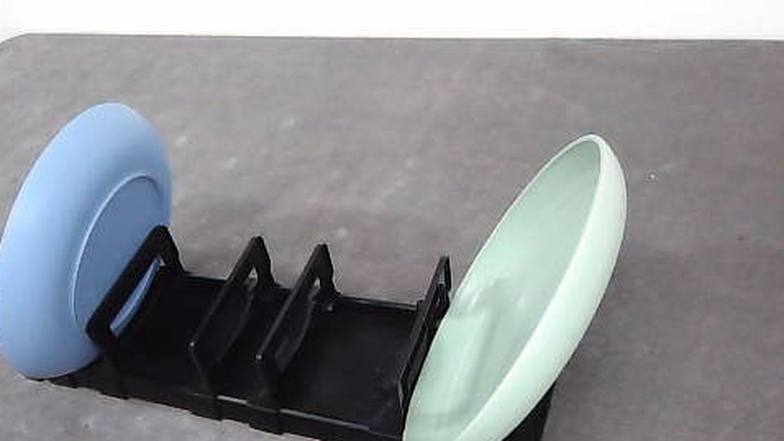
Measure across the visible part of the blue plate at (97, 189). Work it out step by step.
Physical span ≈ 18.2 cm
Edge pixels: (10, 363), (140, 118)
Span in the image = √((140 − 10)² + (363 − 118)²) = 277 px
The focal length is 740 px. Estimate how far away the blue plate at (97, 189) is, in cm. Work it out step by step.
Depth = focal length × physical span / span in the image = 740 × 18.2 / 277 = 48.6 cm
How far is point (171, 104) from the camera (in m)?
0.813
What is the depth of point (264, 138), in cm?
72.8
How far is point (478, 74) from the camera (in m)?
0.713
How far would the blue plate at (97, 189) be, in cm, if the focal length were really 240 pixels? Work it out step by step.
Depth = focal length × physical span / span in the image = 240 × 18.2 / 277 = 15.8 cm
